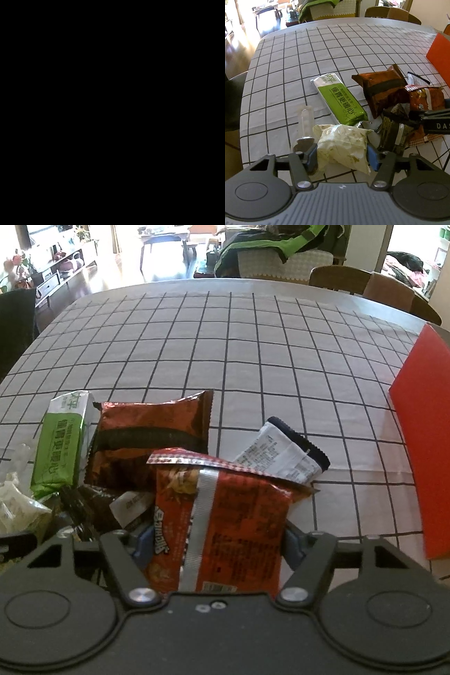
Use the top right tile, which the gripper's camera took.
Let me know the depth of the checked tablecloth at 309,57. 29.1 cm.
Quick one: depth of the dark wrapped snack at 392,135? 14.9 cm.
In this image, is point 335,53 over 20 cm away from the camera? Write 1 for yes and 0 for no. 1
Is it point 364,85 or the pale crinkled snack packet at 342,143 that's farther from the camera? Point 364,85.
